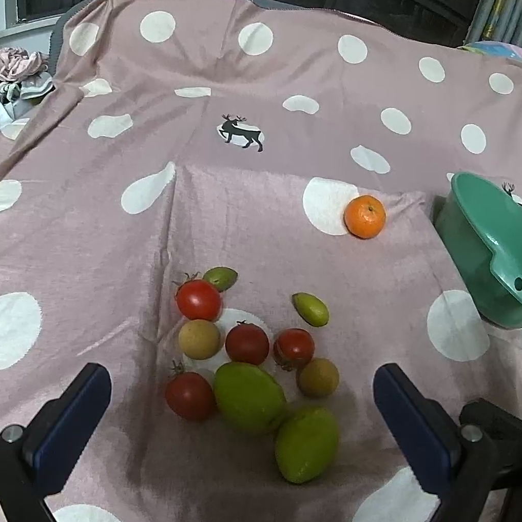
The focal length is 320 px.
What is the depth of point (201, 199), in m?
0.289
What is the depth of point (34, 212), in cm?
26.4
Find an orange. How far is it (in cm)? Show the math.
Position in the image: (364, 209)
Edge pixels: (354, 197), (374, 237)
Span in the image = √((374 - 354)² + (237 - 197)²) = 45 px
Real span ≈ 4.5 cm
Distance = focal length · real span / span in the image = 320 · 4.5 / 45 = 32.0 cm
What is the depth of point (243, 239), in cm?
28.2
